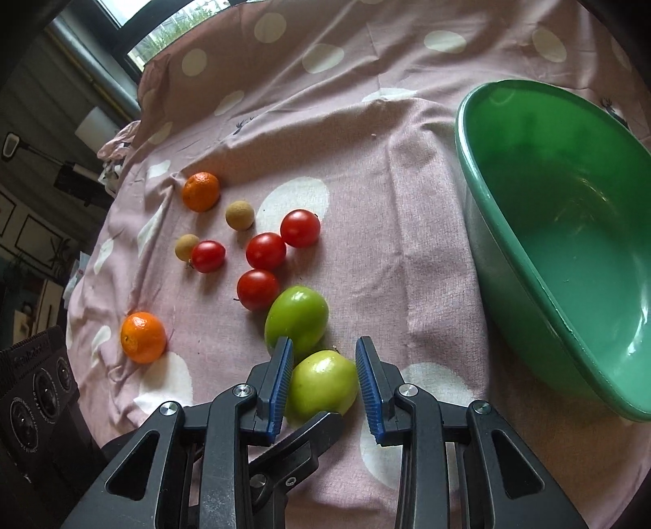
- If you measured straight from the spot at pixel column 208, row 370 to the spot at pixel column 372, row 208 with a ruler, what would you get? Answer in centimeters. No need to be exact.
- 17 cm or so.
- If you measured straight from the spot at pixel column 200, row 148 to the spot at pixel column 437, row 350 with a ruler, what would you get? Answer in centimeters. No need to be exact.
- 41 cm or so.
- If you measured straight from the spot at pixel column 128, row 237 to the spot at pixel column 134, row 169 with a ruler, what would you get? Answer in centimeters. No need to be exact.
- 27 cm or so.
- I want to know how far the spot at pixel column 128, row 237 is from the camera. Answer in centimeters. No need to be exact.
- Around 28 cm.
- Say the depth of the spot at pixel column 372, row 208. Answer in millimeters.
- Looks like 168 mm.
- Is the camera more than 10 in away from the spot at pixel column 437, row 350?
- No.
